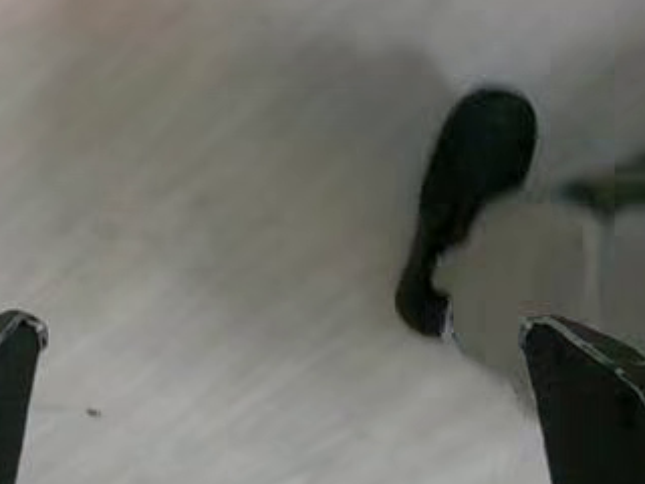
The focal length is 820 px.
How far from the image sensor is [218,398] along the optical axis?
61.2cm

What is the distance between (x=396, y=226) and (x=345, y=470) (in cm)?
19.8

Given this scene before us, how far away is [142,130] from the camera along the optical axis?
54.8 cm

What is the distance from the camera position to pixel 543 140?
1.904 ft

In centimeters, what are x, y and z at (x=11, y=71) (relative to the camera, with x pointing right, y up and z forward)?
(-21.0, 11.6, 52.9)

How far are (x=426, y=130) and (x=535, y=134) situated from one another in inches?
2.85

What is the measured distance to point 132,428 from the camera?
2.009 ft

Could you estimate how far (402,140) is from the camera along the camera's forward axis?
1.867 feet

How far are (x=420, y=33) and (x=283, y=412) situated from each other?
0.293 meters

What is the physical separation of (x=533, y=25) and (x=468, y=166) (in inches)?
4.06

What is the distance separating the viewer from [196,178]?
0.560 meters

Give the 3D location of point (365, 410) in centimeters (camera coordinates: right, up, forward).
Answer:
(3.1, -12.7, 62.5)

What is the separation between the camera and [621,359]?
0.317 feet

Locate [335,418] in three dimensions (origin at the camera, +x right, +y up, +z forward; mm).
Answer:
(8, -133, 625)

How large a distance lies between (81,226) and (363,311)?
212 mm

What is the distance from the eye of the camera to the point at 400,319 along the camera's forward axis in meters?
0.606

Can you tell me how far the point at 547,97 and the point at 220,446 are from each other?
0.348 m

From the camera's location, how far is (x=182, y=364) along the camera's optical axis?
23.65 inches
